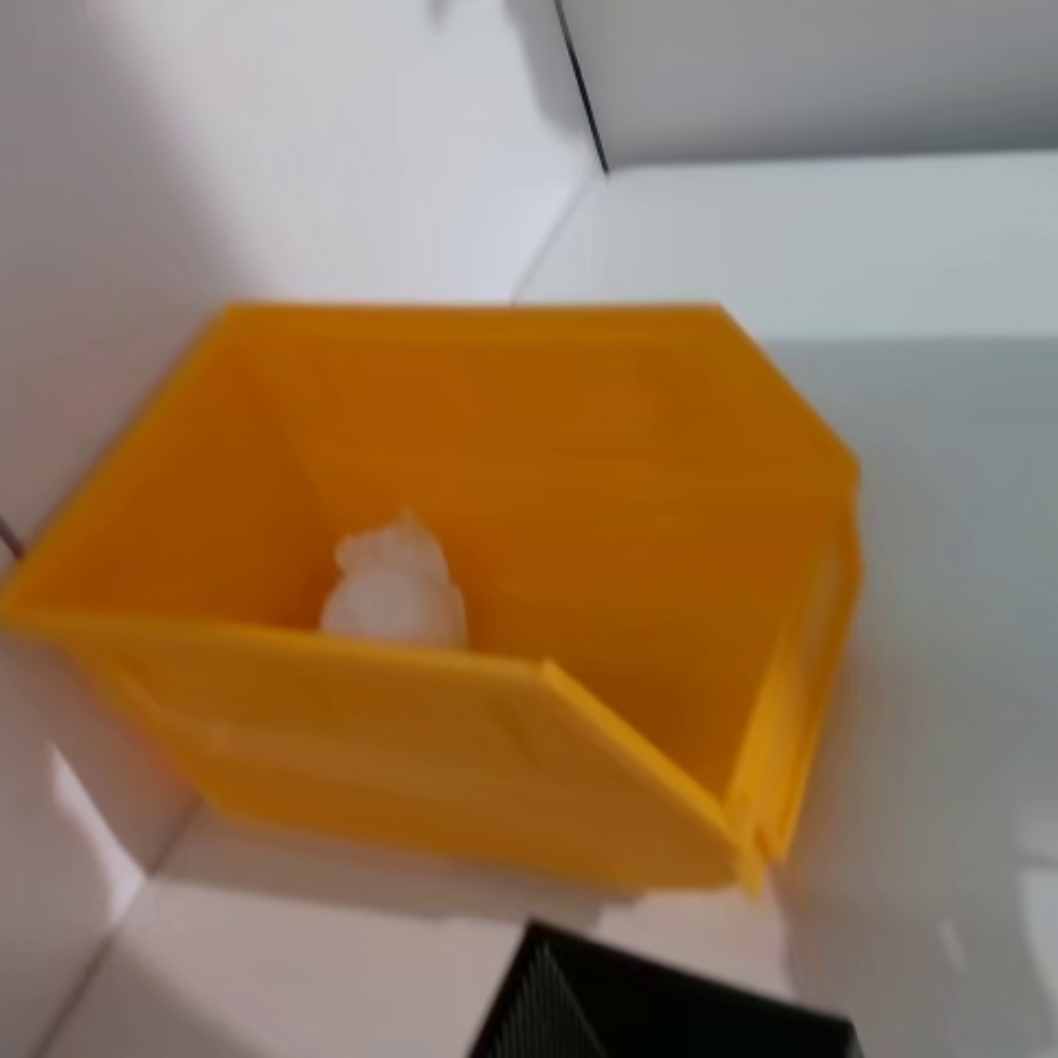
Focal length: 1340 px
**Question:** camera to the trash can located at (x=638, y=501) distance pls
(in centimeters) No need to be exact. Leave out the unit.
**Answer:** 45

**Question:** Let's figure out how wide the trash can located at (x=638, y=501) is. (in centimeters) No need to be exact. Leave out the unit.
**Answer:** 24

